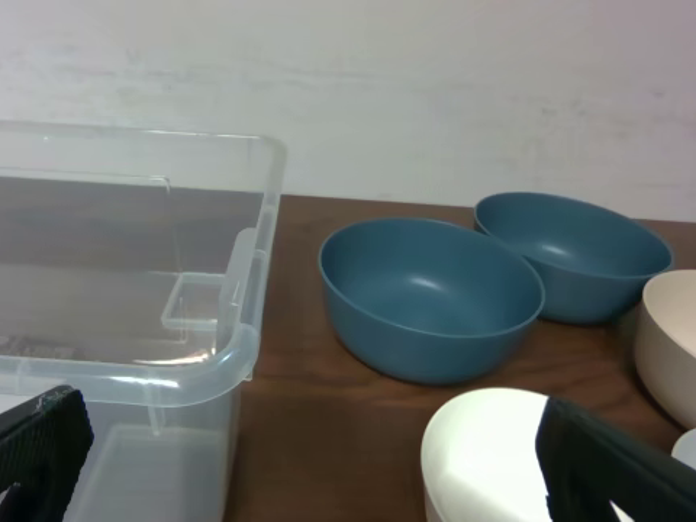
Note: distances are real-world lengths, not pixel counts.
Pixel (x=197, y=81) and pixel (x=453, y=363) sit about 41.8 cm from each other.
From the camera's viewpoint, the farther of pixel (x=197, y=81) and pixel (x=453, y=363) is pixel (x=197, y=81).
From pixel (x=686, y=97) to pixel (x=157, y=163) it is 59.3 cm.
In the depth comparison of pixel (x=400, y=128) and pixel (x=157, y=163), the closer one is pixel (x=157, y=163).
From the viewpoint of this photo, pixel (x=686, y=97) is 57.6 cm away.
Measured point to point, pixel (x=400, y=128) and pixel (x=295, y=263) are 22.2 cm apart.
